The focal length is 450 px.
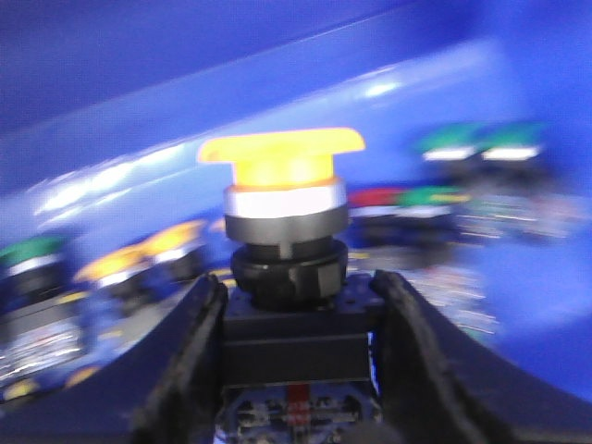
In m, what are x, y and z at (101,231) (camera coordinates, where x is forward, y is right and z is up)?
(0.309, -0.133, -0.021)

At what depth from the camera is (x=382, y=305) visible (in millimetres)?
105

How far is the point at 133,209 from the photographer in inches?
12.37

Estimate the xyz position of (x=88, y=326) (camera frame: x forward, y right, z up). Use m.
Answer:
(0.292, -0.133, -0.080)

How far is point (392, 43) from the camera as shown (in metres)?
0.348

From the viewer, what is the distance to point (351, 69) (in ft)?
1.128

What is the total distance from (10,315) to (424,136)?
29.0 centimetres

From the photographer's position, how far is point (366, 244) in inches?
11.35

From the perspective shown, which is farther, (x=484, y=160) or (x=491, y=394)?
(x=484, y=160)

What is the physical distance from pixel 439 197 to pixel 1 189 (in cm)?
29.5

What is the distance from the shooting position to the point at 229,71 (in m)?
0.339

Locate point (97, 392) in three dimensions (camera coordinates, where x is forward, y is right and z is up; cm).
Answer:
(6.7, -2.9, -2.8)

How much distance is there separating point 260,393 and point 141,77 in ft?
0.875

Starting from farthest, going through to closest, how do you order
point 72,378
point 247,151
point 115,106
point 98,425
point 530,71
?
point 115,106 → point 530,71 → point 72,378 → point 247,151 → point 98,425

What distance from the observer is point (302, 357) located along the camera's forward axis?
0.102 meters

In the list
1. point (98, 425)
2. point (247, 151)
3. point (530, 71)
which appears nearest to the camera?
point (98, 425)

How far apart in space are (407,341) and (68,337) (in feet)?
0.800

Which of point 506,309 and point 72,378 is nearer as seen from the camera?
point 72,378

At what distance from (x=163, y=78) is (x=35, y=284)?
15.9 centimetres

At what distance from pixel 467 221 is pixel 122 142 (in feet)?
0.795

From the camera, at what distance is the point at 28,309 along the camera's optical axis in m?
0.268

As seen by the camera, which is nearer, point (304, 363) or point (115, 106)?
point (304, 363)

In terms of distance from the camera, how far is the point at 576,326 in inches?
11.62
